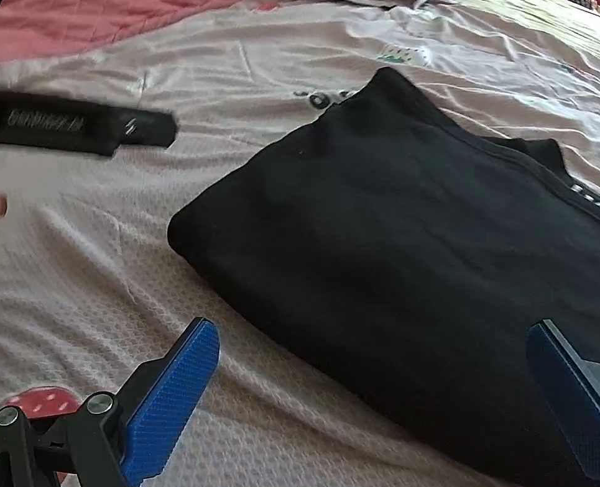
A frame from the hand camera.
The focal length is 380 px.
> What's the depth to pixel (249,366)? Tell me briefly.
Close to 15.8 centimeters.
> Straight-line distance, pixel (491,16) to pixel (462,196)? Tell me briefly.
Close to 55.1 centimeters.
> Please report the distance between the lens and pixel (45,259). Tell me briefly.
Approximately 19.7 centimeters.
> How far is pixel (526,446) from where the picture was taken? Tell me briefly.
Looks like 11.1 centimeters.
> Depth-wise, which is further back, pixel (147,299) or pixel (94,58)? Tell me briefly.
I think pixel (94,58).
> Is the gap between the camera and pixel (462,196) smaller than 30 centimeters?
yes
